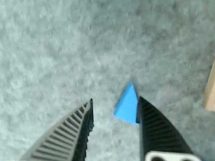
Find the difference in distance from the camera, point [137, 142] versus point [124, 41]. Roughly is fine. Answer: Around 4 cm
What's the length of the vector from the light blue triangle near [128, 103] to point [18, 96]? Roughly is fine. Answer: Around 10 cm
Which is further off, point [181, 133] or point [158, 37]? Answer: Point [181, 133]
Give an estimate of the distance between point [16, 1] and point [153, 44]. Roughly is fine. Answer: Around 11 cm
